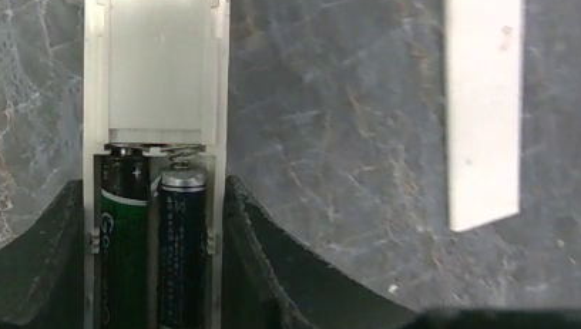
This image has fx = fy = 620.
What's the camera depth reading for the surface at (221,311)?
10.1 centimeters.
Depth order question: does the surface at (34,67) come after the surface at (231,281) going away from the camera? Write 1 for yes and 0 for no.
1
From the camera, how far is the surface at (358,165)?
21.8 centimeters.
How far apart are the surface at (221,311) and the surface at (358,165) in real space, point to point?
12.4 centimeters.
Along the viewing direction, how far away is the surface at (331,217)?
22.1 centimeters.
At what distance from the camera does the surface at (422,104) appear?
22.0 centimeters.
